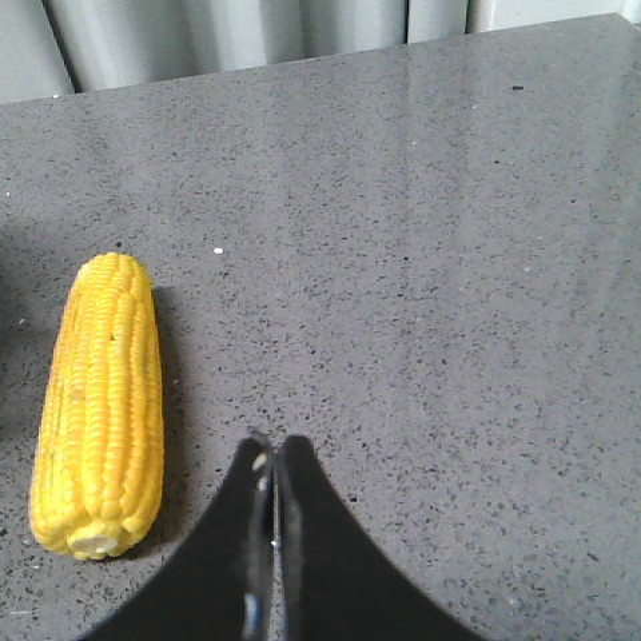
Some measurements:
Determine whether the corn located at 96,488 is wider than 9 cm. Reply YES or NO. NO.
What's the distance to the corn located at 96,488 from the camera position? 24.0 cm.
